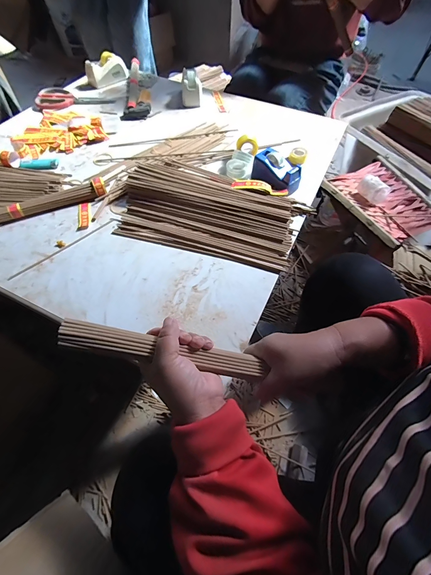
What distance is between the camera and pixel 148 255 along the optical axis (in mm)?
502

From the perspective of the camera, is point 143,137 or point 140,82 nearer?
point 143,137

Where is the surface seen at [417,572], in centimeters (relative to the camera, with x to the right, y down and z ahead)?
(10.7, 15.1, 15.1)

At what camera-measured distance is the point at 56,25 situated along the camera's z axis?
5.865 ft

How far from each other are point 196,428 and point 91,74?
0.986 metres

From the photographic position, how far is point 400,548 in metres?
0.164

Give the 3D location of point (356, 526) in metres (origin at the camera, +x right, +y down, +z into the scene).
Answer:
(0.092, 0.156, 0.187)

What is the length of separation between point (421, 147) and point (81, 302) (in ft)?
3.456

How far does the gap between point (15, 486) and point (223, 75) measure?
60.09 inches

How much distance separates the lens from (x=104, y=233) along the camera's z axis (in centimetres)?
52.7

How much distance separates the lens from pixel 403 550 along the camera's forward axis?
0.163 meters

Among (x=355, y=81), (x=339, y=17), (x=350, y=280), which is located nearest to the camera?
(x=350, y=280)

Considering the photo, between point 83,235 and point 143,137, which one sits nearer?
point 83,235

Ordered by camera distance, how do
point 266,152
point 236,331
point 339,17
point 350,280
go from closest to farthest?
point 236,331 < point 350,280 < point 266,152 < point 339,17

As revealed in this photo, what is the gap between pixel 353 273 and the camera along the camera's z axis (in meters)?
0.495

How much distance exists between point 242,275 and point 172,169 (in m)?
0.288

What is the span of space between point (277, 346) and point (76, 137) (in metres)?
0.690

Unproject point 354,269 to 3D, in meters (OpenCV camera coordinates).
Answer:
(0.241, -0.031, 0.494)

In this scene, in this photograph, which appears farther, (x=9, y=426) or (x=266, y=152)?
(x=9, y=426)

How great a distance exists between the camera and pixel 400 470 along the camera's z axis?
0.199 meters

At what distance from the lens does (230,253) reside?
504mm

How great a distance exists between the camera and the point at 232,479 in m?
0.250

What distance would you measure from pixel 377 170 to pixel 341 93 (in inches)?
42.99
